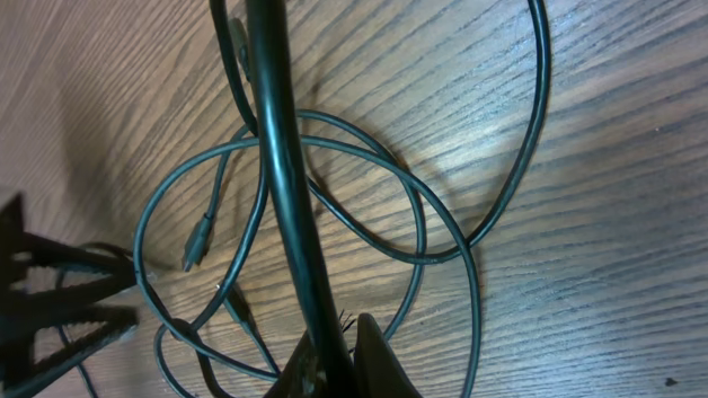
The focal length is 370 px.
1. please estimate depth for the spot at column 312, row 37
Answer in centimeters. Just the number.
18
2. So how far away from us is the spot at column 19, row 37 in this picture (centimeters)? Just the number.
31
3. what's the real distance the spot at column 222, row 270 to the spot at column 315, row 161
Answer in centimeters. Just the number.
11
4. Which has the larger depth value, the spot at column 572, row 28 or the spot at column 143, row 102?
spot at column 143, row 102
